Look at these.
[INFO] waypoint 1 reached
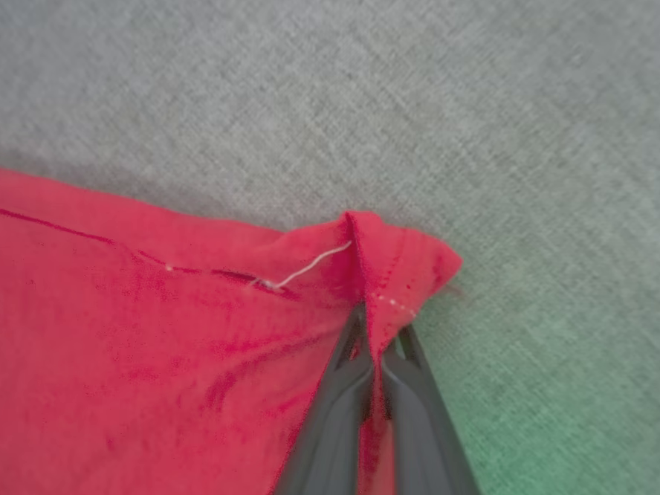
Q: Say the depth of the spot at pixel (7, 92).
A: Around 11.1 cm.
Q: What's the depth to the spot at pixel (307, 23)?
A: Around 9.7 cm.
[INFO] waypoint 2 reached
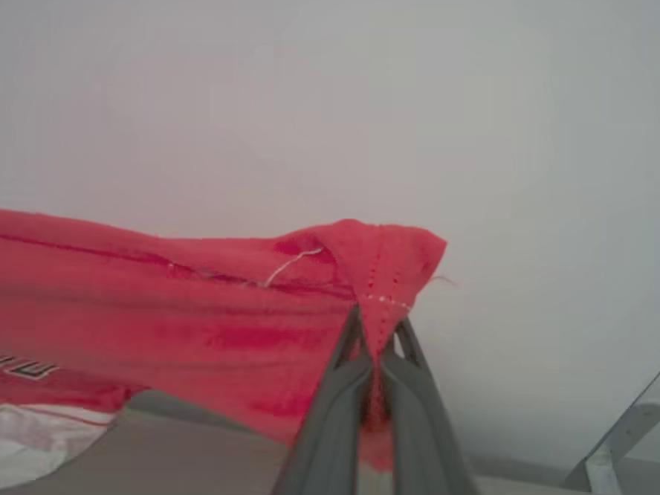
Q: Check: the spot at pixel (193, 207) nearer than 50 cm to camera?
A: Yes.
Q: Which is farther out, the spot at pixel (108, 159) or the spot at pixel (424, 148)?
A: The spot at pixel (108, 159).
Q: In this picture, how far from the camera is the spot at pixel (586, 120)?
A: Around 22.0 cm.
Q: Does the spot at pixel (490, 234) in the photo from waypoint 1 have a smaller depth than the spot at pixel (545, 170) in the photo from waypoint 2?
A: Yes.
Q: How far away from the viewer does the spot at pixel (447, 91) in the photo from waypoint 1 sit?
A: Around 9.1 cm.
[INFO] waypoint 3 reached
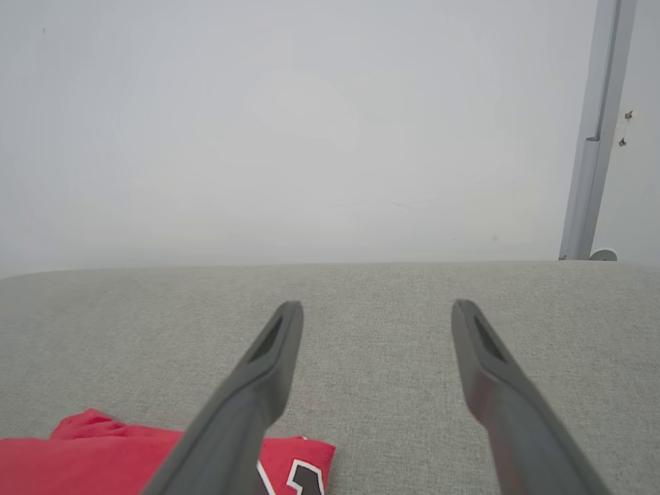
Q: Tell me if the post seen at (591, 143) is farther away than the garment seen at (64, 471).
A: Yes.
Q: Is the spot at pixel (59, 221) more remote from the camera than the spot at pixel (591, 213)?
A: Yes.
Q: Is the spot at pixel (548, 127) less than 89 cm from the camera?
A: Yes.
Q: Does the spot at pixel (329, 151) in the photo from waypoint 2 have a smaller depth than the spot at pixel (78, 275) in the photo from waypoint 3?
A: Yes.
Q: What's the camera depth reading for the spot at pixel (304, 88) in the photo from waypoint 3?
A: Around 54.5 cm.
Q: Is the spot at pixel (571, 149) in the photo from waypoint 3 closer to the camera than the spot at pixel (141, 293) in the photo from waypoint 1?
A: No.
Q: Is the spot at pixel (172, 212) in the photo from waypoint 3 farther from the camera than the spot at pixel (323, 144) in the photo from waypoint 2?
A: Yes.
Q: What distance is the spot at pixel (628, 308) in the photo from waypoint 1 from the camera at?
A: Around 8.4 cm.
